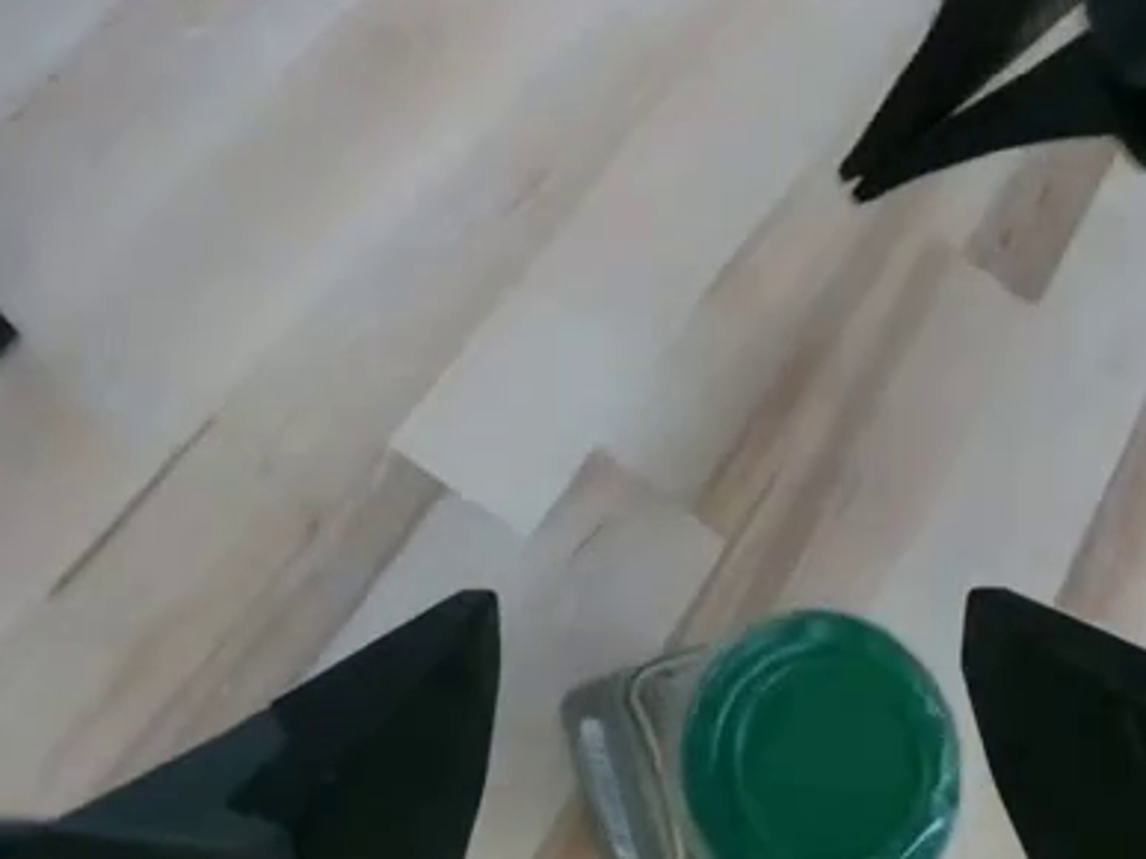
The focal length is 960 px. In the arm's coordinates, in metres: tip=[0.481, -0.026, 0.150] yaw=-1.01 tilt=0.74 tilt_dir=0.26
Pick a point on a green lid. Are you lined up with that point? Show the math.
Green lid: at (818, 727)
Where the gripper would land if lowered vertically: (556, 742)
Offset right in the image ≈ 0.020 m
Offset up in the image ≈ -0.007 m
Image right, in the arm's axes = (cos(yaw), sin(yaw)) = (cos(-1.01), sin(-1.01)) = (0.532, -0.847)
Image up, in the arm's axes = (-sin(yaw), cos(yaw)) = (0.847, 0.532)
Move = offset right × image right + offset up × image up = 0.020 × (0.532, -0.847) + (-0.007) × (0.847, 0.532) = (0.005, -0.021) m
New position = tip + move = (0.481, -0.026) + (0.005, -0.021) = (0.486, -0.047) m
Length of the move = √(0.005² + (-0.021)²) = 0.022 m
Lined up (within 0.02 m)? 0.022 ≥ 0.02, so no
